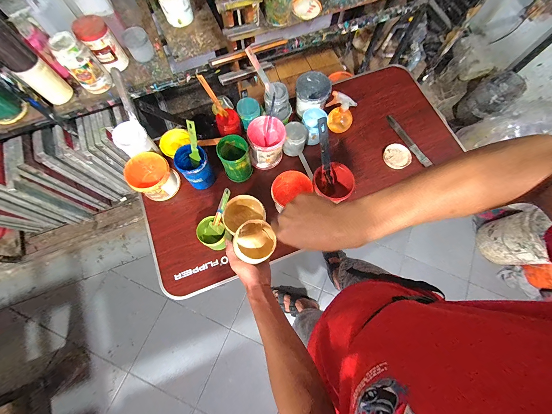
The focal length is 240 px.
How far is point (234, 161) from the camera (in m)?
0.763
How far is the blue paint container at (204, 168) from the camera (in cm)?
81.5
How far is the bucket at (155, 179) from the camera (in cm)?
80.0
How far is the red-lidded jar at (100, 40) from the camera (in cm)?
84.7
